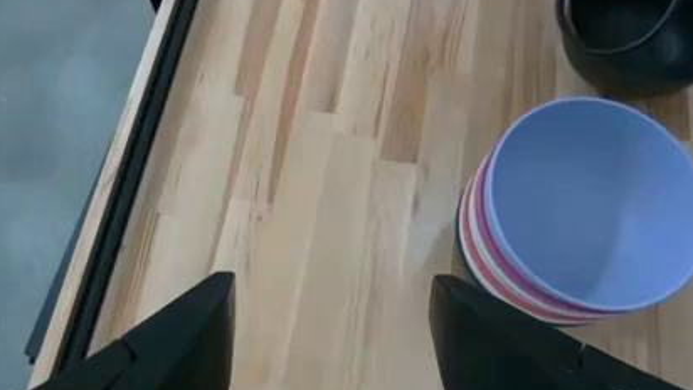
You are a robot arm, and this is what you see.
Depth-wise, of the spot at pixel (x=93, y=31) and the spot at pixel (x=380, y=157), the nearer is the spot at pixel (x=380, y=157).
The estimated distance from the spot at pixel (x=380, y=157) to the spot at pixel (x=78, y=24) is 169.6 cm.
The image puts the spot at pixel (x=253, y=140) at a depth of 56.9 cm.
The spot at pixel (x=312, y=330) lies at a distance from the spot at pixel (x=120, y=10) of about 174.2 cm.
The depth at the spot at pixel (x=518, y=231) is 46.6 cm.
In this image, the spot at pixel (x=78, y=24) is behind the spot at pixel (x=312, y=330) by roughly 133.4 cm.
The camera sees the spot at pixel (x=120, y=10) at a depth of 185.9 cm.
